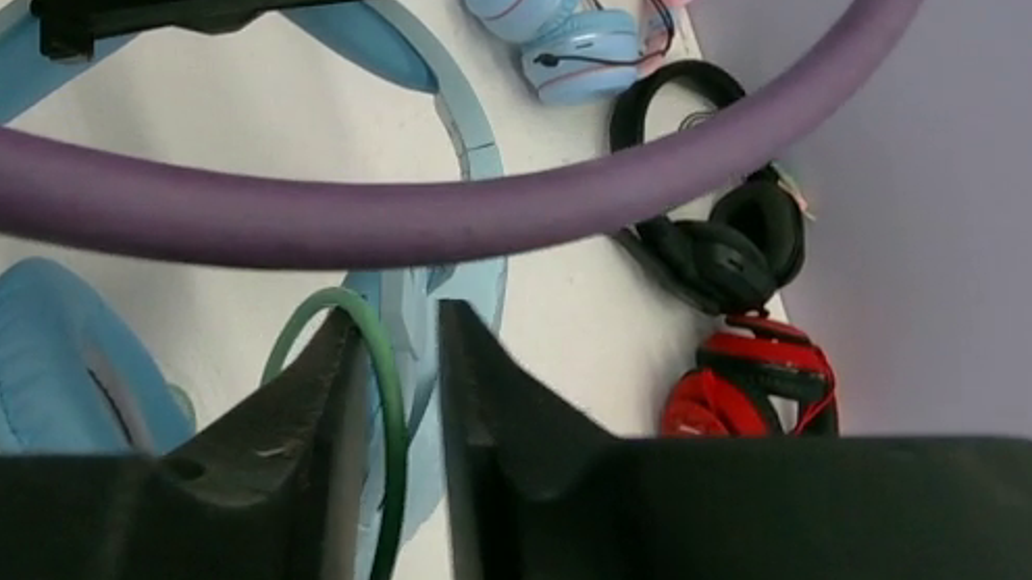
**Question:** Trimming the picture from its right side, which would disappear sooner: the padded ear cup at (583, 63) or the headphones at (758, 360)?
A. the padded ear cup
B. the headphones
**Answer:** B

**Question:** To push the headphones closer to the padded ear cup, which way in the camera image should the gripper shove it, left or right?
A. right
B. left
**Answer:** B

